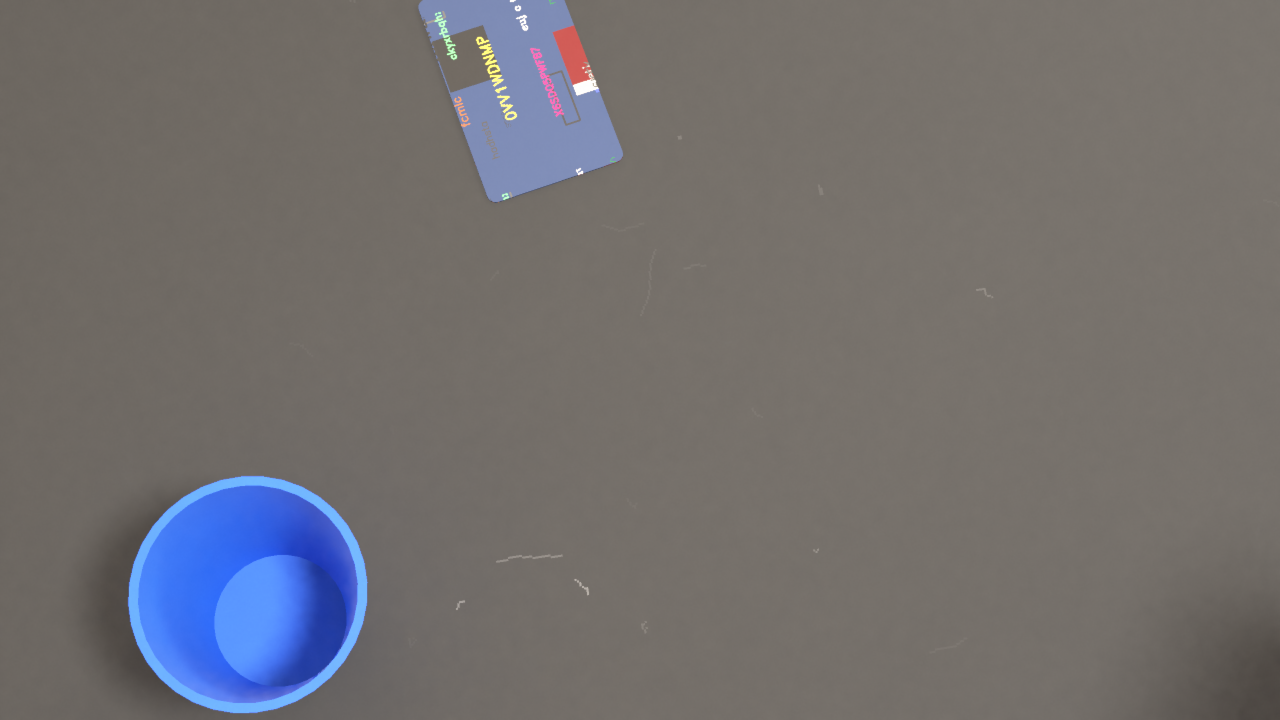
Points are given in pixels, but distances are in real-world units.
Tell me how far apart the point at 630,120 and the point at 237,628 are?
23.8cm

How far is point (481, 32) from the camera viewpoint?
78.7 cm

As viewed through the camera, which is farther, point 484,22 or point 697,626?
point 484,22

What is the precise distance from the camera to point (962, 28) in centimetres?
79.7

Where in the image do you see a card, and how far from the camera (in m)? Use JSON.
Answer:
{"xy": [521, 91], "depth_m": 0.783}

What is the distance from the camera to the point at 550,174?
2.544ft

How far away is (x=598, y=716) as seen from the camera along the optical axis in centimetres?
73.0

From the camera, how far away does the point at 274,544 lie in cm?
72.2

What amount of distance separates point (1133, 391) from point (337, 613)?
11.95 inches

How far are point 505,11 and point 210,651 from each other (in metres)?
0.27

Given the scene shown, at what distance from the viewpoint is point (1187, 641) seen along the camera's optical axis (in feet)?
2.45

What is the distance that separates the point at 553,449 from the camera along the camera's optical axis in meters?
0.75

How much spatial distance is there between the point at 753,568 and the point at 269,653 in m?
0.17

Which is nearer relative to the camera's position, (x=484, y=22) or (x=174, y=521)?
(x=174, y=521)

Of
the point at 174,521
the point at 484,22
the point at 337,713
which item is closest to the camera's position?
the point at 174,521

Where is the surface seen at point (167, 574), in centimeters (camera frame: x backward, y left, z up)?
(-67.5, 15.5, -7.0)

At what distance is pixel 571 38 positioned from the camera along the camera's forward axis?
788 millimetres

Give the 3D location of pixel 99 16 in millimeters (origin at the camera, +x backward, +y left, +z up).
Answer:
(-783, 206, 131)
